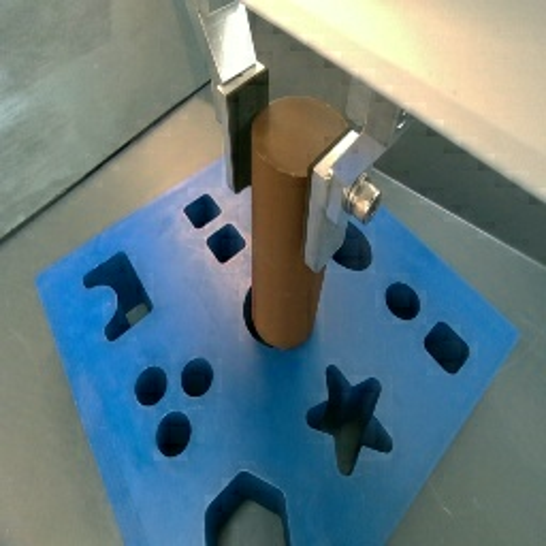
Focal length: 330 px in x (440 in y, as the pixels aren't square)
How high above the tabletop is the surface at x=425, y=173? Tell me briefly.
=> Its height is 1.6 cm.
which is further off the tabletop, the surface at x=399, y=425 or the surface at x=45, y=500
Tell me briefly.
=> The surface at x=399, y=425 is higher.
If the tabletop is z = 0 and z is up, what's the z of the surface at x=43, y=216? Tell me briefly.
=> It's 0.0 cm up.
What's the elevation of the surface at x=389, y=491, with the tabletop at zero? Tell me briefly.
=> It's 5.0 cm up.
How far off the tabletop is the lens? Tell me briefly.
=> It's 22.9 cm up.
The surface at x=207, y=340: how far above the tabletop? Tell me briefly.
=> Its height is 5.0 cm.
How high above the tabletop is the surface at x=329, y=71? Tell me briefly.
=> It's 5.0 cm up.
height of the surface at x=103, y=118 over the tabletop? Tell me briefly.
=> Its height is 2.3 cm.
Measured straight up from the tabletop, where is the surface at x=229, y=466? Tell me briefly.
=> It's 5.0 cm up.
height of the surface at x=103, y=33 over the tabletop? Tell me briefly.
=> It's 6.4 cm up.
